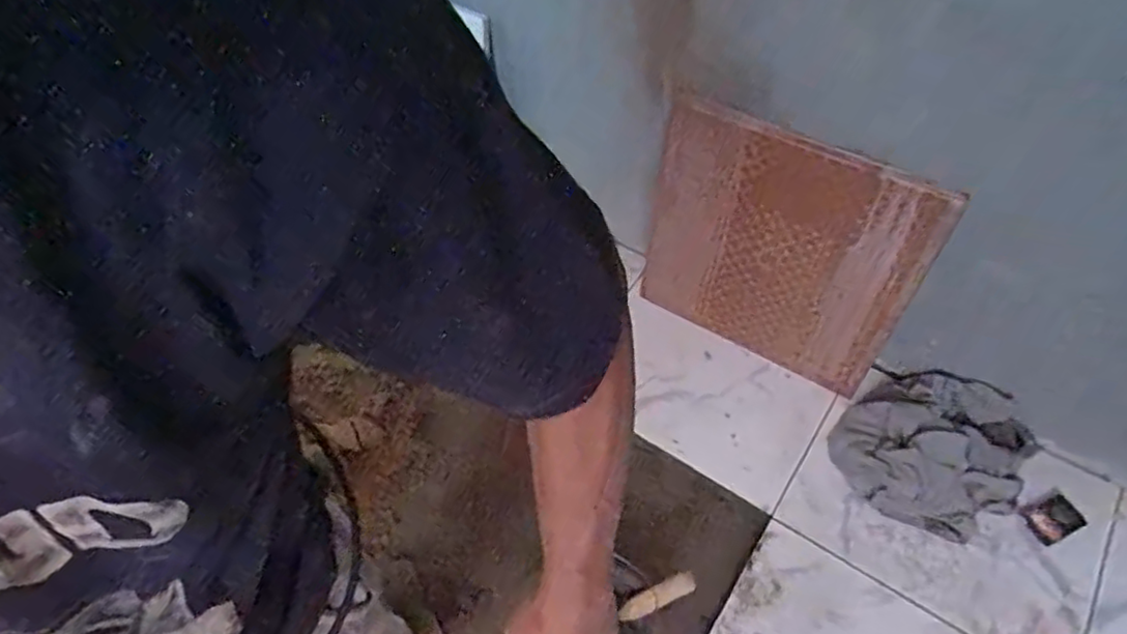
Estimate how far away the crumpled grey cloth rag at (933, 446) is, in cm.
121.2
